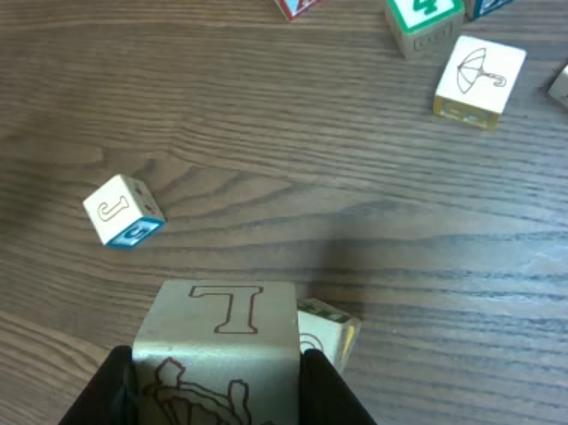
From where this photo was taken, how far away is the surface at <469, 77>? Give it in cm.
Somewhere near 22.5 cm.
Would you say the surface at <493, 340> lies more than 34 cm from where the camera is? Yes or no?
no
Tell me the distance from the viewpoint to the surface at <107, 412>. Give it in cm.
It's 6.6 cm away.
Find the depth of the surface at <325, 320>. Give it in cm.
I'd estimate 19.9 cm.
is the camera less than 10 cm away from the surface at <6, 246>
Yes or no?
no
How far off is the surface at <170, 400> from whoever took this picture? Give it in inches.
It's roughly 3.2 in from the lens.
